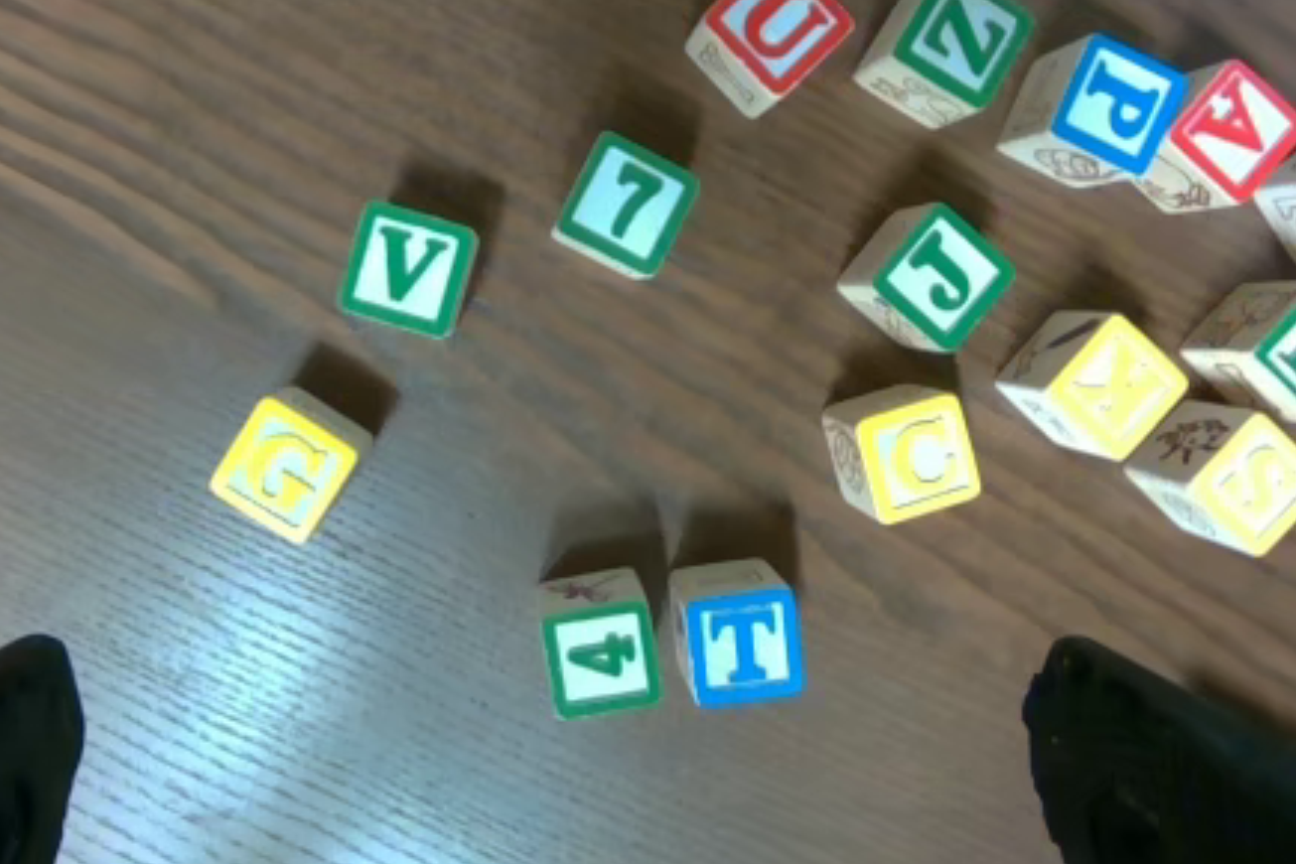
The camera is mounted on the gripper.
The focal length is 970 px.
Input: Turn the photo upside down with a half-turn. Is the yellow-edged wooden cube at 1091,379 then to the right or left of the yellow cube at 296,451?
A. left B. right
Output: A
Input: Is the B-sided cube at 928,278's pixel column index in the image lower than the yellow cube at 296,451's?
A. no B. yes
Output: A
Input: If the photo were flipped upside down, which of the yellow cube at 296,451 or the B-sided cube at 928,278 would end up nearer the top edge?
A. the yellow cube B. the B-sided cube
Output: A
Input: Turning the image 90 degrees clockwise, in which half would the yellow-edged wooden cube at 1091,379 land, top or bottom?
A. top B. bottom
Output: B
